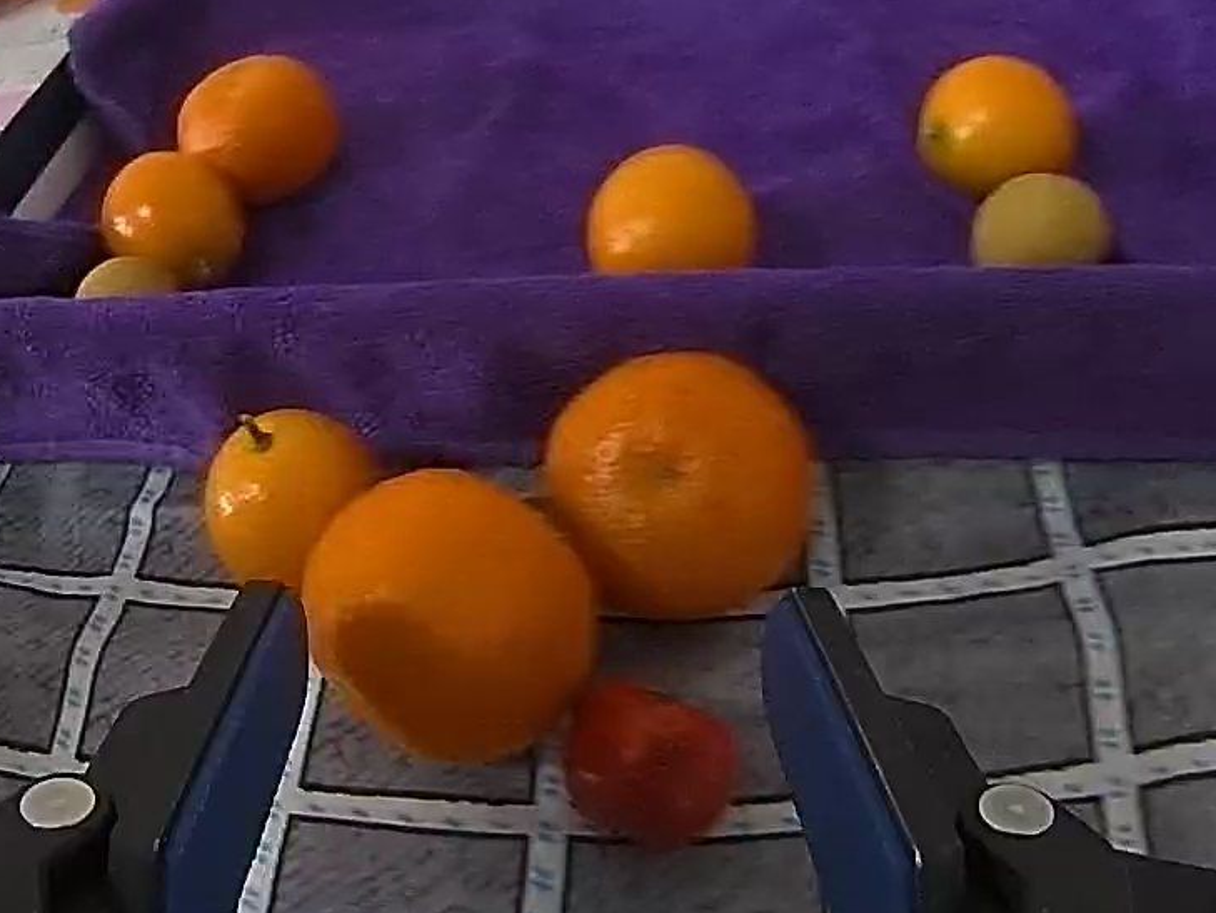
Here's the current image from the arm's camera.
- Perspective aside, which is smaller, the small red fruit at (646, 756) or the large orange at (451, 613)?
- The small red fruit.
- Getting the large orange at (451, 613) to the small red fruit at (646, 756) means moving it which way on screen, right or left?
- Right.
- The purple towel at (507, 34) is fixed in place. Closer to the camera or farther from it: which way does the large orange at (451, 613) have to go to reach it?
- Farther.
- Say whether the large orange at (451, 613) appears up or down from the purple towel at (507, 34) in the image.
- Down.
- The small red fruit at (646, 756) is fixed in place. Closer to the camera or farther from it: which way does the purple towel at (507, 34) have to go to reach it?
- Closer.
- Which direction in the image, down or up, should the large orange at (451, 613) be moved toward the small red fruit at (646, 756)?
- Down.
